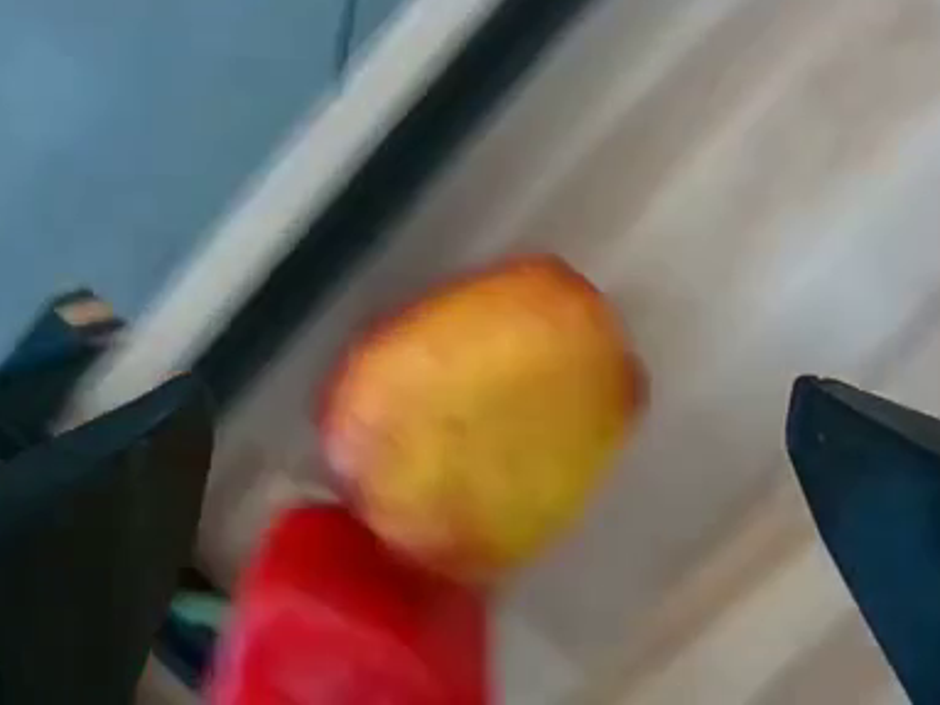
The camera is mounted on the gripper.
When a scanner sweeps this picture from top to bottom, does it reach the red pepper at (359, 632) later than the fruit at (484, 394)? yes
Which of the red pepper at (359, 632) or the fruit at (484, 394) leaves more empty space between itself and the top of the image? the red pepper
